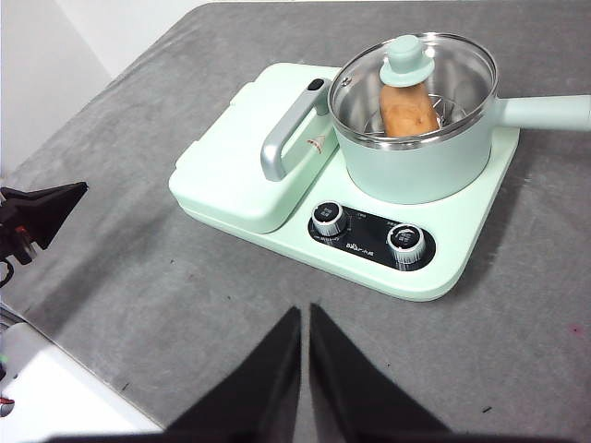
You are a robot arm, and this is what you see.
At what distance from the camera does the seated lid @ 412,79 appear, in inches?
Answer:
14.7
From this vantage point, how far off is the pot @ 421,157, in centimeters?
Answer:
36.9
